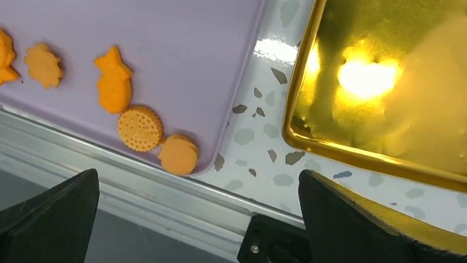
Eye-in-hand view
Operator: Align with the shiny gold lid at (406,33): left or right?
Robot: right
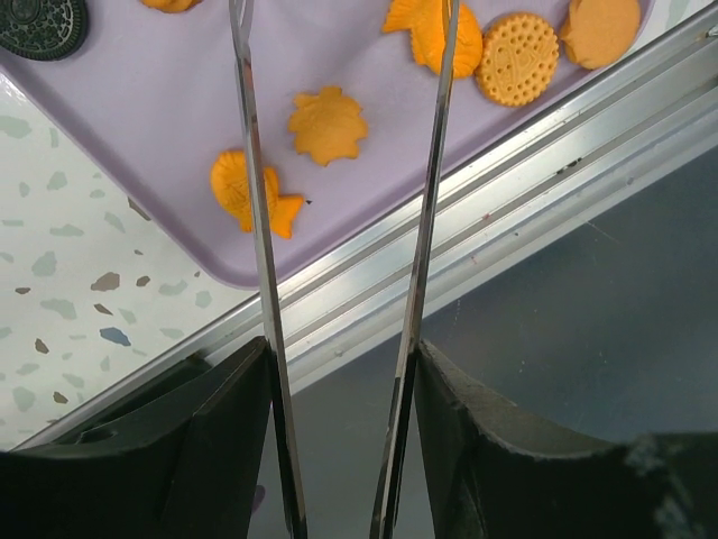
Operator: Align with the star cookie at (328,124): left or right?
Robot: left
